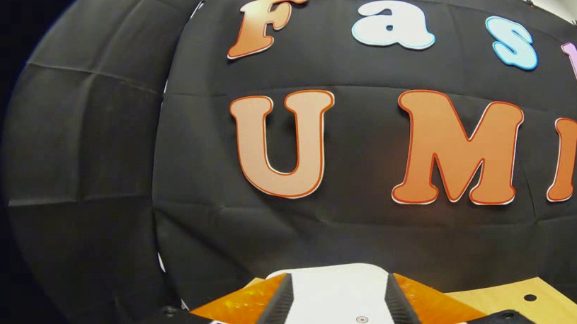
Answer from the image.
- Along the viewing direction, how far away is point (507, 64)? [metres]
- Roughly 0.377m
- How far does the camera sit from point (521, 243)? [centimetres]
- Roughly 40.2cm
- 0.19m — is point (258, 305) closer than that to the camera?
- Yes
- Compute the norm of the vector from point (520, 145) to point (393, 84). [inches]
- Roughly 17.2in
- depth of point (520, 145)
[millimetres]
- Roughly 395mm
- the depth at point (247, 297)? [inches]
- Roughly 4.0in
